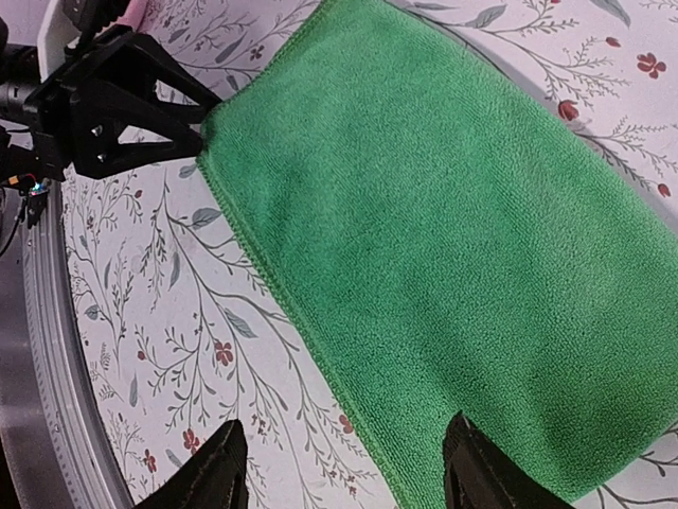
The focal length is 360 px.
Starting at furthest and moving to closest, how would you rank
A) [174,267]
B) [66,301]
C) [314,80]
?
[66,301], [174,267], [314,80]

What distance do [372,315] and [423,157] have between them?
71mm

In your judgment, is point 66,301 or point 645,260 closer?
point 645,260

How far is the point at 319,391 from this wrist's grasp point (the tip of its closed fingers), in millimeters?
81

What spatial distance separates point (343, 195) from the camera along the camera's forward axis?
16.4 centimetres

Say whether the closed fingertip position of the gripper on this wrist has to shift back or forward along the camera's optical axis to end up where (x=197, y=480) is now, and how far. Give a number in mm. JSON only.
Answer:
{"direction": "back", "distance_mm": 32}

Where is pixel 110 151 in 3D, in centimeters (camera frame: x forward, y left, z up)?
(18.4, 14.0, 6.2)

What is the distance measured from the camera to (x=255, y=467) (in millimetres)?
180

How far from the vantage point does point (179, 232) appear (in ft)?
0.774

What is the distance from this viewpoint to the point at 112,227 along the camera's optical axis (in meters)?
0.283

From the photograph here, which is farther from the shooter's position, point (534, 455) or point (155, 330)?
point (155, 330)

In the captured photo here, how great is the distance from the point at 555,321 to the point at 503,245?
36 mm

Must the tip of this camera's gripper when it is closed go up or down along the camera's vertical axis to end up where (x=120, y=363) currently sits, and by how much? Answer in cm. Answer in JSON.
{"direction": "down", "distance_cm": 3.9}

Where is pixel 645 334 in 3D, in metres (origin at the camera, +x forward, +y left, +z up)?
(0.095, -0.110, -0.030)

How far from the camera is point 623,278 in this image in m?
0.104

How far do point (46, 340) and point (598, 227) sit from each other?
52.6 centimetres

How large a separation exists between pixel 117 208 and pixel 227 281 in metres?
0.167

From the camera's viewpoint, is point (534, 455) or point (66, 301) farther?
point (66, 301)

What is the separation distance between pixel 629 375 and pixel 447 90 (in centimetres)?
13.9

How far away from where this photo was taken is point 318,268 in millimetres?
164

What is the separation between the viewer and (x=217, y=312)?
0.682 ft

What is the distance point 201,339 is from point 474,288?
164 millimetres

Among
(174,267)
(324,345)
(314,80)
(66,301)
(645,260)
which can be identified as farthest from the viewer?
(66,301)

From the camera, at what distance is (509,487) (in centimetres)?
5.6

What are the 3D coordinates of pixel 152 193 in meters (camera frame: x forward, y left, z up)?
(0.261, 0.151, 0.047)

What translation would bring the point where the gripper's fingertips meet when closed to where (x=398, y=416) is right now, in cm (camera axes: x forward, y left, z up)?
(4.2, -2.2, -1.4)

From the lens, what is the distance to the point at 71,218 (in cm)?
33.6
